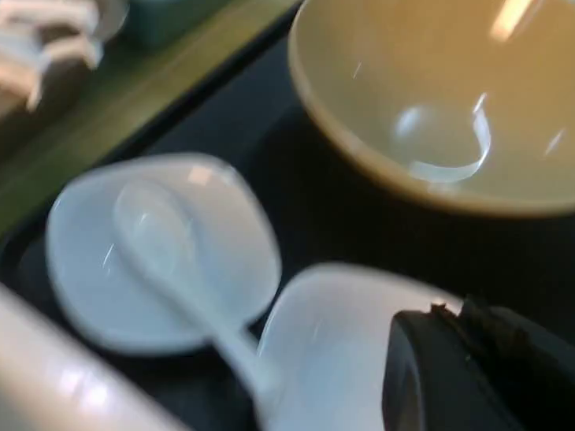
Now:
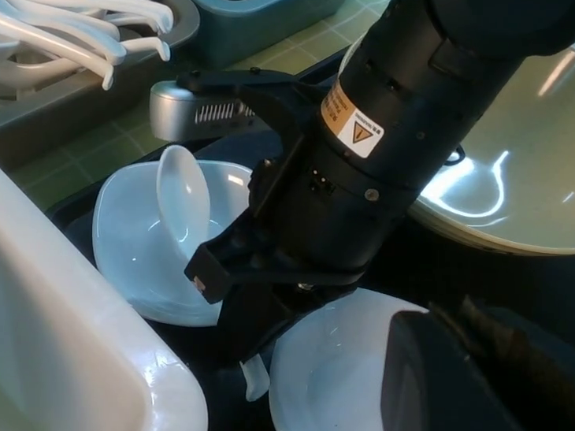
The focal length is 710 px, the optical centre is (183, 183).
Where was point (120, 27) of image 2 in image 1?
[39, 29]
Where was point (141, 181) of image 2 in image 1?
[92, 200]
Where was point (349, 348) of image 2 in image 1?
[350, 349]
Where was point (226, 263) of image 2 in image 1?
moved
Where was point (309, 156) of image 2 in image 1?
moved
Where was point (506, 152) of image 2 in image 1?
[483, 96]
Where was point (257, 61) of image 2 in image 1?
[198, 33]
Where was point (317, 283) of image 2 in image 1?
moved
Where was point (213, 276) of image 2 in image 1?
moved
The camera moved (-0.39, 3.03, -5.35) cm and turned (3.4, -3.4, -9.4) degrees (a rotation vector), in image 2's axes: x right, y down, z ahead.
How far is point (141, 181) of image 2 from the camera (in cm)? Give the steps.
Same point in image 1: (92, 200)
Lens distortion: small
Corrected for the turn = (92, 200) rotated by (-3.4, 3.4, 9.4) degrees = (129, 230)
Shift in y = 230 - 181 = 49 px
Pixels from centre = 230 - 183 = 47 px
Depth = (focal length · move down - pixels from centre · move ahead) / shift = (710 · 3.03 - 47 · (-5.35)) / 49 = (2151.3 - (-251.45)) / 49 = 2402.75 / 49 = 49.0 cm
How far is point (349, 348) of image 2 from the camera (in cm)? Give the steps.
Same point in image 1: (350, 349)
Lens distortion: small
Corrected for the turn = (350, 349) rotated by (-3.4, 3.4, 9.4) degrees = (364, 426)
Shift in y = 426 - 348 = 78 px
Pixels from centre = 426 - 183 = 243 px
Depth = (focal length · move down - pixels from centre · move ahead) / shift = (710 · 3.03 - 243 · (-5.35)) / 78 = (2151.3 - (-1300.05)) / 78 = 3451.35 / 78 = 44.2 cm
